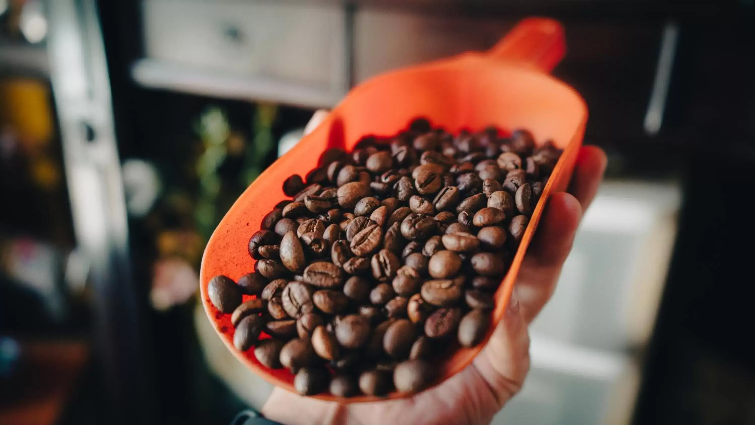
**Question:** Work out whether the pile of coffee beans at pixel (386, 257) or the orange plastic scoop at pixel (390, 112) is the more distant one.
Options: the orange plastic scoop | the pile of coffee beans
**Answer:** the orange plastic scoop

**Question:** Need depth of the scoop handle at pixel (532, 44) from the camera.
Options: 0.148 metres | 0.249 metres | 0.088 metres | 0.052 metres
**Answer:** 0.249 metres

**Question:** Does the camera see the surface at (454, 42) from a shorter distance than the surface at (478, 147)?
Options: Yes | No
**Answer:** No

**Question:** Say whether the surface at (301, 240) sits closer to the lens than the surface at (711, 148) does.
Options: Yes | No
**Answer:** Yes

